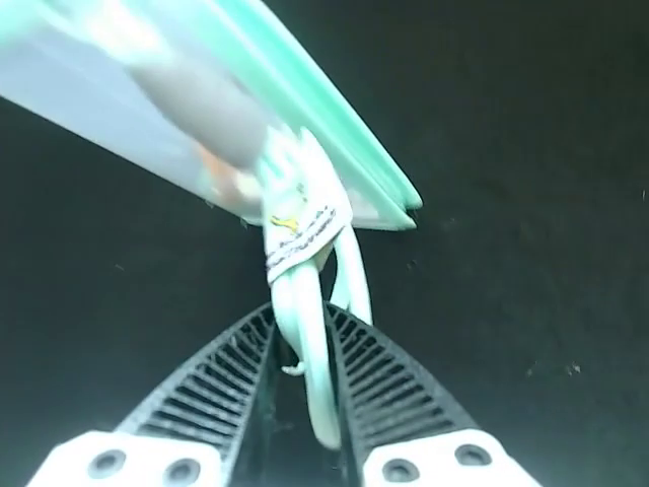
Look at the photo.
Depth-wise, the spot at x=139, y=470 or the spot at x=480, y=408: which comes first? The spot at x=139, y=470
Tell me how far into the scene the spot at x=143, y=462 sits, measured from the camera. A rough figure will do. 3 in
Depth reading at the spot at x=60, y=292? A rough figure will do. 15 in
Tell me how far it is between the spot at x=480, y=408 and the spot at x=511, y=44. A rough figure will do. 9 in
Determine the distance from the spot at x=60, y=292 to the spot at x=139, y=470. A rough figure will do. 14 in
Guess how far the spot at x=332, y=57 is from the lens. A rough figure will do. 13 in
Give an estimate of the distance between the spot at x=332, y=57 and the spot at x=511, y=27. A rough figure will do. 5 in
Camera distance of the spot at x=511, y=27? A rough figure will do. 11 in
